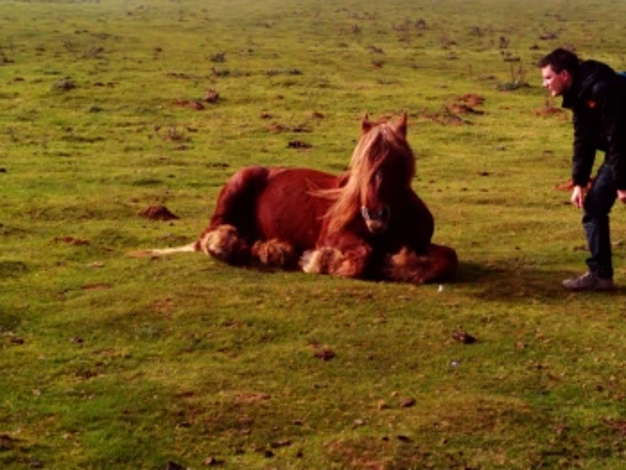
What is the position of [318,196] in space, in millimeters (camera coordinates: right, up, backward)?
(74, 460, -11541)

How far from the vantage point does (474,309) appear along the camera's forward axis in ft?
32.7

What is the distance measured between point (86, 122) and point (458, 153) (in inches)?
410

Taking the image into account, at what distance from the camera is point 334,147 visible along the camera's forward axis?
2291 centimetres

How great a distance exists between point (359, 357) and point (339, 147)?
47.7 feet

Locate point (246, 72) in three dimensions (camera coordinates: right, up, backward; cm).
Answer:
(-261, 648, -3894)

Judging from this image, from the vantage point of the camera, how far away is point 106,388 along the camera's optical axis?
26.3 feet

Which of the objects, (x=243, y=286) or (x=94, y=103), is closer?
(x=243, y=286)

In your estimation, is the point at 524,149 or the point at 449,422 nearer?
the point at 449,422

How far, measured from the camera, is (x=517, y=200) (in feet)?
55.6

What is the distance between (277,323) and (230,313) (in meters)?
0.62

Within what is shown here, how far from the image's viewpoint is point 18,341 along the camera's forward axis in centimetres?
938

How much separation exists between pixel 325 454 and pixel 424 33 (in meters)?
53.2

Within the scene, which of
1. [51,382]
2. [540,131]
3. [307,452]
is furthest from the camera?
[540,131]

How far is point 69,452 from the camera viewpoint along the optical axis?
6.82 m

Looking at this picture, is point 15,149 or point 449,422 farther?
point 15,149

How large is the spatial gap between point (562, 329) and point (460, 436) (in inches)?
112

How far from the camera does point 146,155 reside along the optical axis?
22.2 m

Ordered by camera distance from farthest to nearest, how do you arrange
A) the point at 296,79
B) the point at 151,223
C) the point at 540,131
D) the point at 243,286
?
the point at 296,79 > the point at 540,131 > the point at 151,223 > the point at 243,286

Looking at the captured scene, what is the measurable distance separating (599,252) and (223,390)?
4.82m

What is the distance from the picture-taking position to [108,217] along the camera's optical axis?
623 inches

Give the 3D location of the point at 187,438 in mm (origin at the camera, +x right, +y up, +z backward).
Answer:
(-918, -1500, -7079)

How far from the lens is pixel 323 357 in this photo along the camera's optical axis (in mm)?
8687
